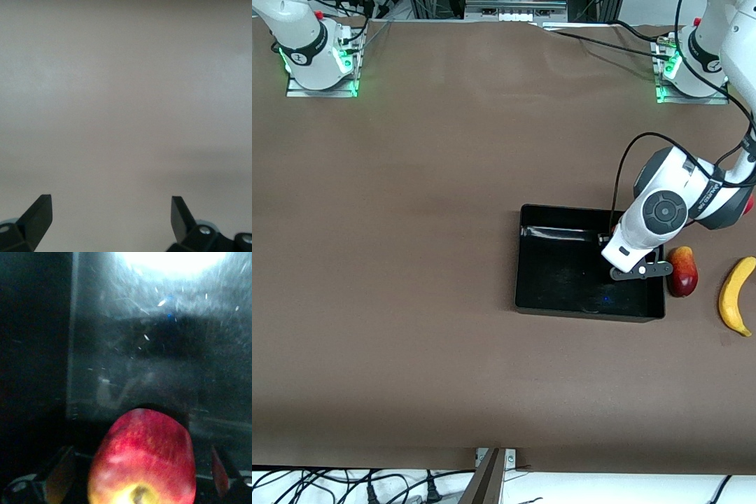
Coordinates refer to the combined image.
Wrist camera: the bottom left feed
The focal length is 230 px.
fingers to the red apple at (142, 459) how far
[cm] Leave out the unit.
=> 3
